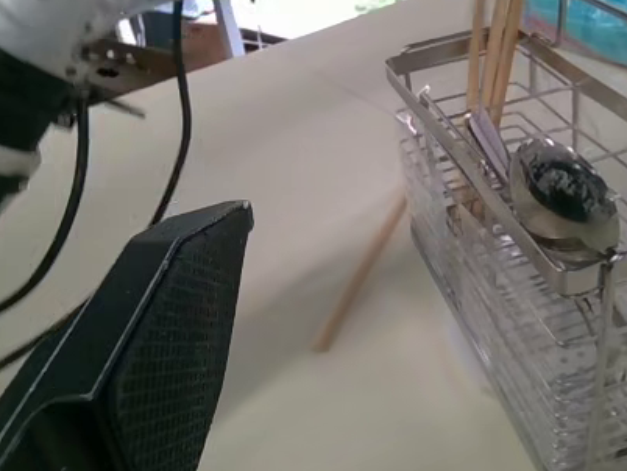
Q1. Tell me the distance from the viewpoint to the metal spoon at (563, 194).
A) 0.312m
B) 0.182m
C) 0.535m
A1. B) 0.182m

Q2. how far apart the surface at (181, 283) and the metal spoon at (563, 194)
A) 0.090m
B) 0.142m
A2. B) 0.142m

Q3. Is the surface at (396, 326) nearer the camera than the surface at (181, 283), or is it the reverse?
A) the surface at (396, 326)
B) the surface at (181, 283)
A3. B) the surface at (181, 283)

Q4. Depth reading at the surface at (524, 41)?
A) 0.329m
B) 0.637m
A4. A) 0.329m

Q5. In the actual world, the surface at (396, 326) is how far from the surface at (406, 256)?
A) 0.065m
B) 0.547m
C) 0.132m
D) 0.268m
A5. A) 0.065m

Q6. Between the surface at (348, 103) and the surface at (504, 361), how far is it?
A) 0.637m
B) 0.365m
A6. B) 0.365m

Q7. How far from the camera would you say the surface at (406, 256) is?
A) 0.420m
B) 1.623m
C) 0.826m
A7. A) 0.420m

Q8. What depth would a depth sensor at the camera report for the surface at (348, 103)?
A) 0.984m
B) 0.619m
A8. B) 0.619m

